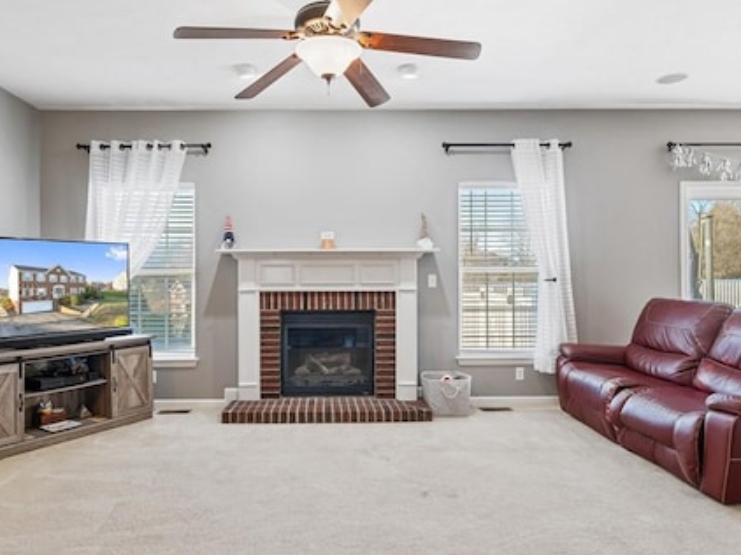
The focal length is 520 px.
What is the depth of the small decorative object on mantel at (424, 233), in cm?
478.1
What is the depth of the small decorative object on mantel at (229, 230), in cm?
473.0
